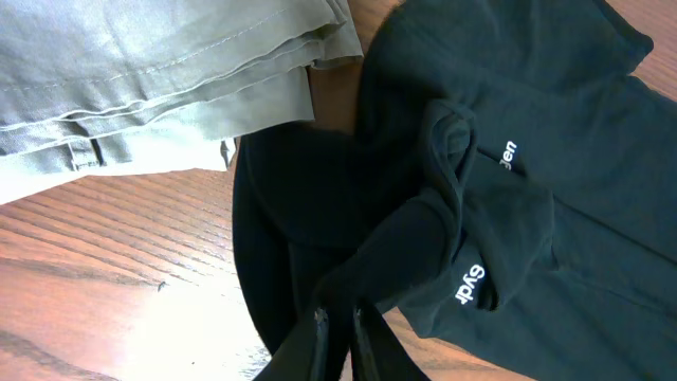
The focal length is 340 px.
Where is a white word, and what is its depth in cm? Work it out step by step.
Pixel: (476, 274)
Edge pixels: (461, 302), (479, 265)
Size in the image = √((479 - 461)² + (302 - 265)²) = 41 px
True size ≈ 2.9 cm
Distance from the camera = focal length · true size / size in the image = 340 · 2.9 / 41 = 24.0 cm
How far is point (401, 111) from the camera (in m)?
0.246
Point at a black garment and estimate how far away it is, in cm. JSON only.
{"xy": [513, 127], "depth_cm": 26.9}
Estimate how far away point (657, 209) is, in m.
0.298
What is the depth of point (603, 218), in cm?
28.8
